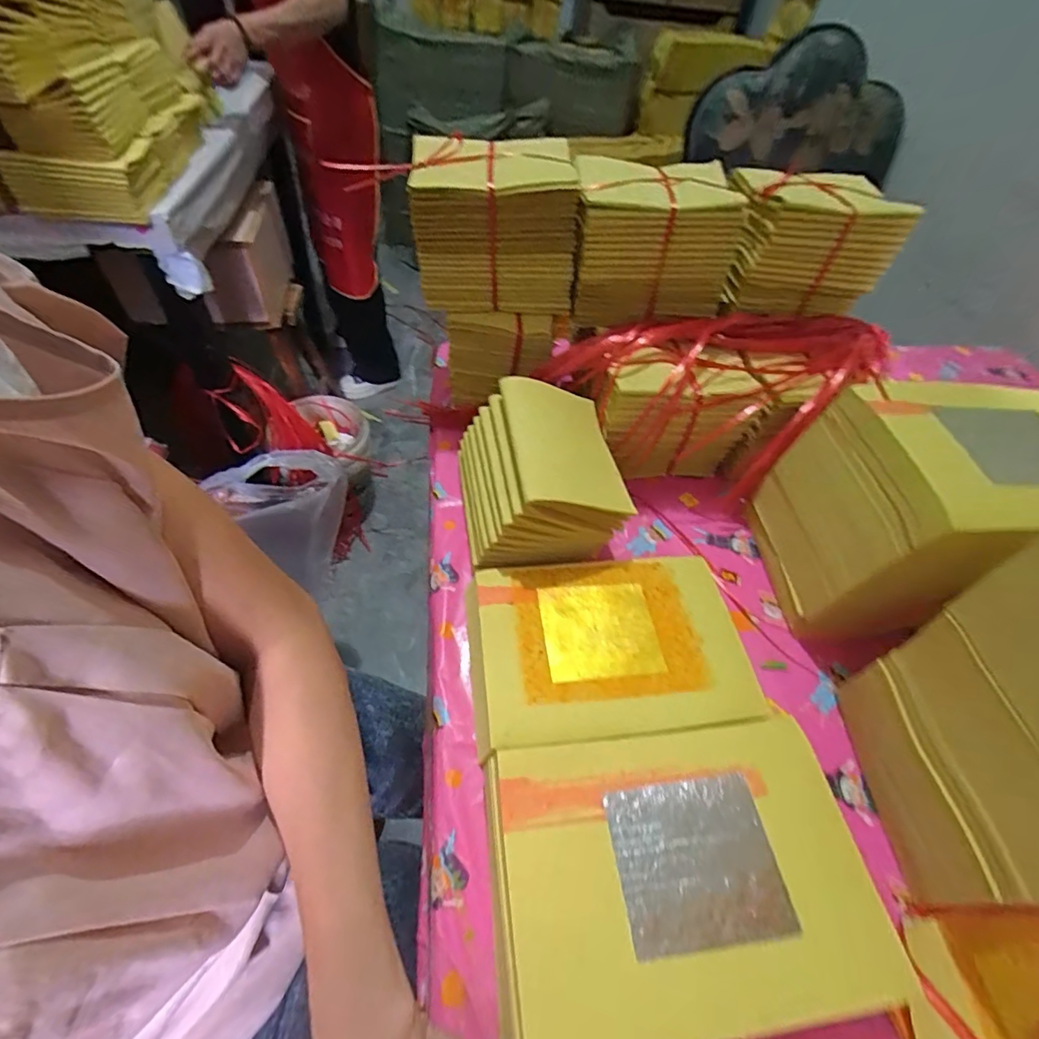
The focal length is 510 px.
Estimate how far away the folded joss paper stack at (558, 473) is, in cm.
51.4
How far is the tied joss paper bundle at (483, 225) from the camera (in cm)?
55.6
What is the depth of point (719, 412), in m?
0.54
